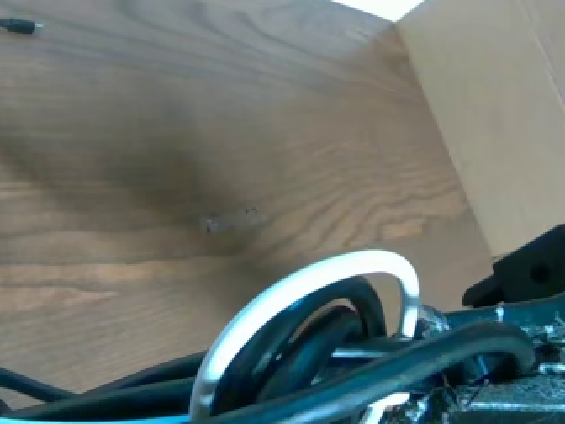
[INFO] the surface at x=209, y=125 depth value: 20.2 inches
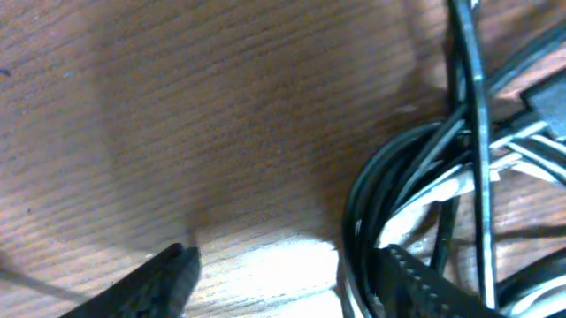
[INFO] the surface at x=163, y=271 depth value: 2.9 inches
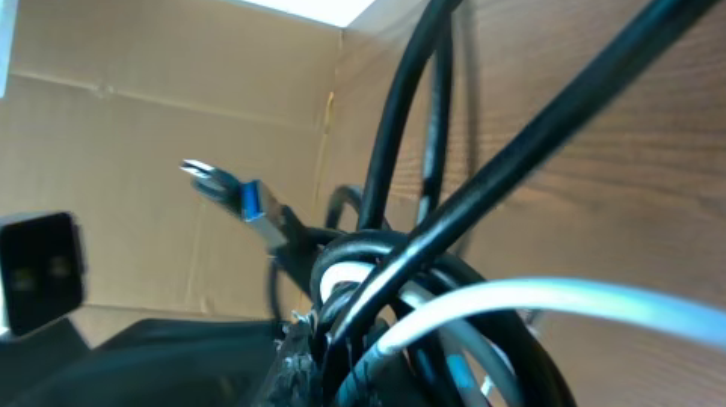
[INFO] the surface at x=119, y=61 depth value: 33.5 inches
